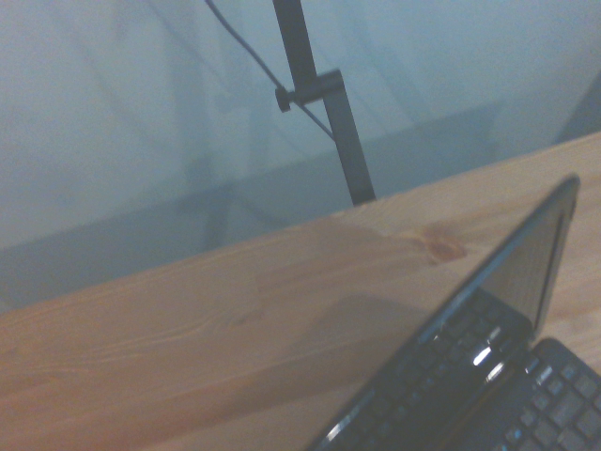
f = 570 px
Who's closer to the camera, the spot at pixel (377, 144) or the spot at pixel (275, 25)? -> spot at pixel (275, 25)
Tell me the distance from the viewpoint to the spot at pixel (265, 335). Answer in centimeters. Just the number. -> 52.1
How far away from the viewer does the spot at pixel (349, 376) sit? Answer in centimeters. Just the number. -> 48.9
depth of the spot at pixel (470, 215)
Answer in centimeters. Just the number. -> 55.2
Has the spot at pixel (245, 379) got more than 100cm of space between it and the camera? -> no
